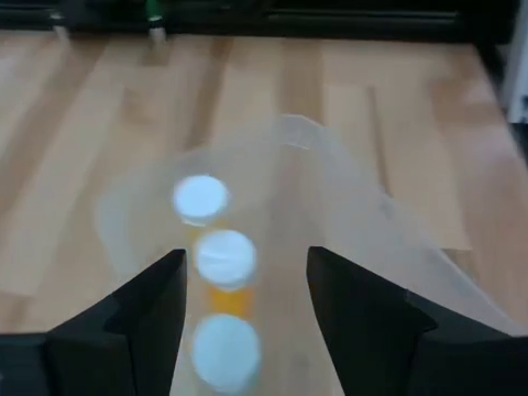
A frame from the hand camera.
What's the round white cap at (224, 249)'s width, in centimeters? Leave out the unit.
2.6
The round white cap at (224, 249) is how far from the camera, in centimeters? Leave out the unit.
15.5
